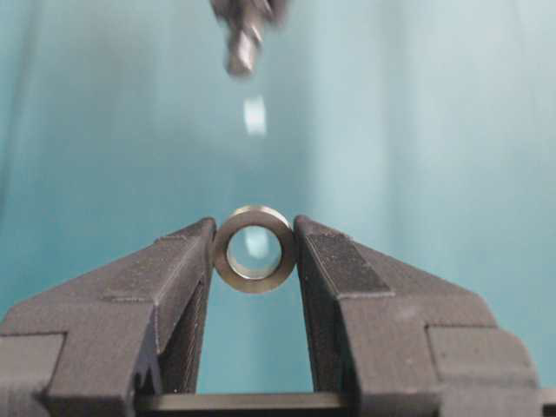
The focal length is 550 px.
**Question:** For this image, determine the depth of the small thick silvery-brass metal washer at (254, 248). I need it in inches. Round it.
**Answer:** 12 inches.

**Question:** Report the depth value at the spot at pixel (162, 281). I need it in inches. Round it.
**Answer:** 4 inches.

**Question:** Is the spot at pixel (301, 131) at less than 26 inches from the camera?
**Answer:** Yes.

